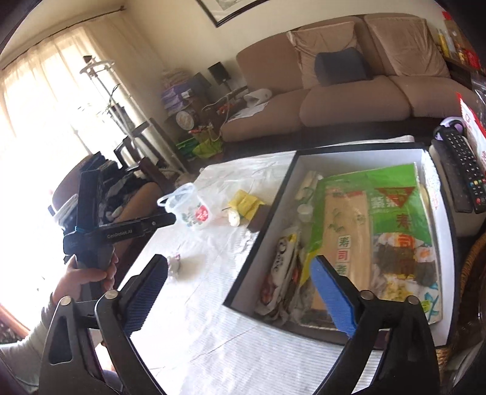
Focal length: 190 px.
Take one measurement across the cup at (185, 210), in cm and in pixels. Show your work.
True size ~ 11.9 cm
Edge pixels: (174, 191), (194, 225)
Size in the image = sqrt((194 - 174)**2 + (225 - 191)**2) = 39 px
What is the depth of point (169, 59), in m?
1.642
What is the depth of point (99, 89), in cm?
99.5
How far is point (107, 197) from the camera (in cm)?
102.7
